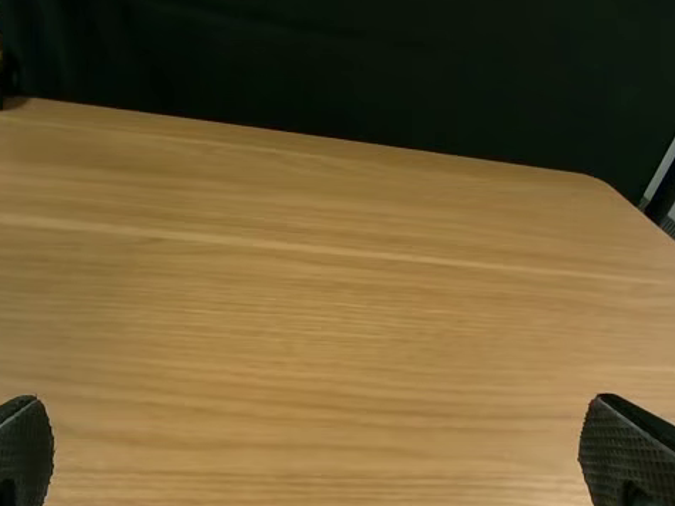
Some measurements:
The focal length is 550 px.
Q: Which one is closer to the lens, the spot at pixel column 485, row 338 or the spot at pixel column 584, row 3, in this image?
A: spot at pixel column 485, row 338
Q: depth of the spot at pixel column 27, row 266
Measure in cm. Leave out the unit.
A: 34.2
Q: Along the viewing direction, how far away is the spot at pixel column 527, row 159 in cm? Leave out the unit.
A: 80.2
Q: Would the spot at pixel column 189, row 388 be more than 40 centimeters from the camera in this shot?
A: no
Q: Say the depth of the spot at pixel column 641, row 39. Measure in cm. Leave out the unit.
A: 72.0
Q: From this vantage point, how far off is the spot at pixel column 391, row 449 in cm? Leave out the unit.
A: 29.0
